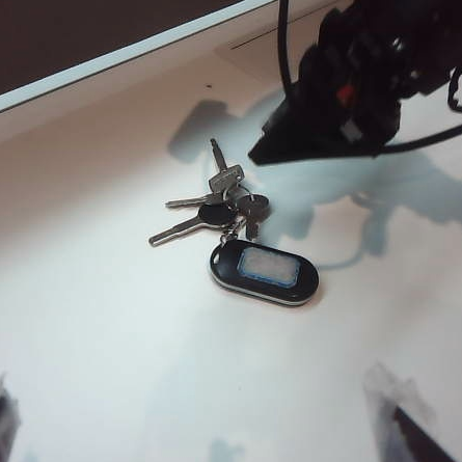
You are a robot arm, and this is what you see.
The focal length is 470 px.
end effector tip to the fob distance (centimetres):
20
